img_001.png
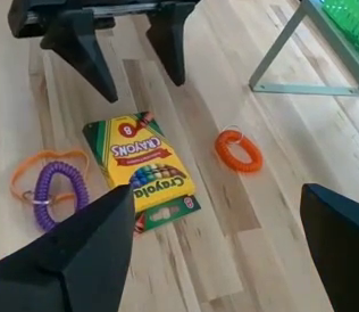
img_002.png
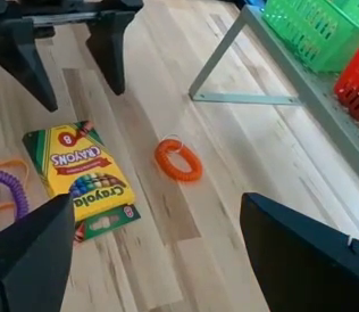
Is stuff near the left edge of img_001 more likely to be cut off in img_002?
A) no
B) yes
B) yes
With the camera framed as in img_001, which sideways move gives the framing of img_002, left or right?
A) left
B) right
B) right
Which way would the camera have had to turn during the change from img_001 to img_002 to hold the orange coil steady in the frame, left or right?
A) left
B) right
A) left
